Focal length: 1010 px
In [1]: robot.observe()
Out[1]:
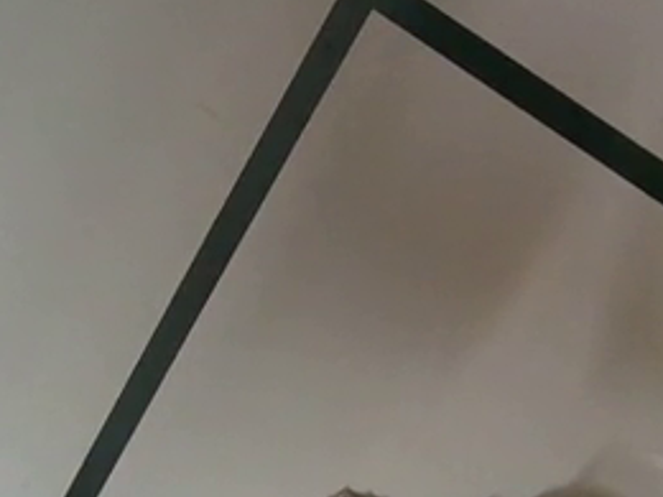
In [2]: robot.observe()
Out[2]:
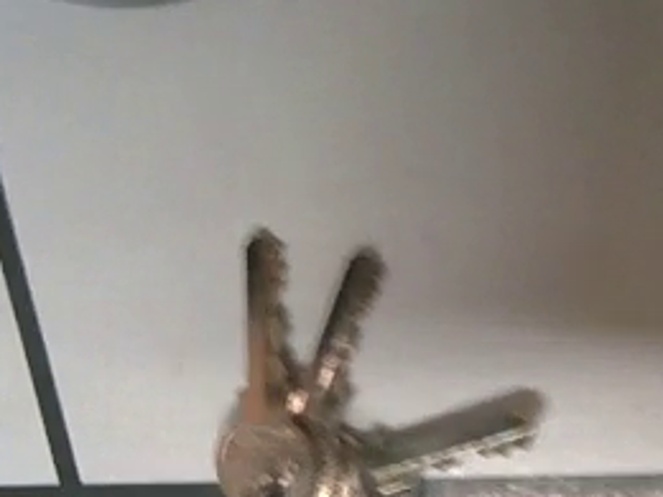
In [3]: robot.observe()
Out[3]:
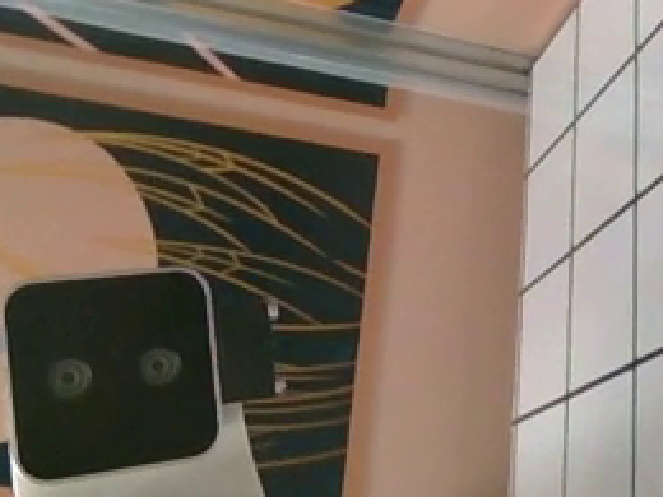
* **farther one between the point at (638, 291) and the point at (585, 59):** the point at (585, 59)
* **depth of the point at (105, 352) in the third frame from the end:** 13.4 cm
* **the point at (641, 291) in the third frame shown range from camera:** 54.9 cm
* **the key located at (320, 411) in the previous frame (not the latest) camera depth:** 13.7 cm
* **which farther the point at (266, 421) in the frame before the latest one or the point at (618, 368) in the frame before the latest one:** the point at (266, 421) in the frame before the latest one
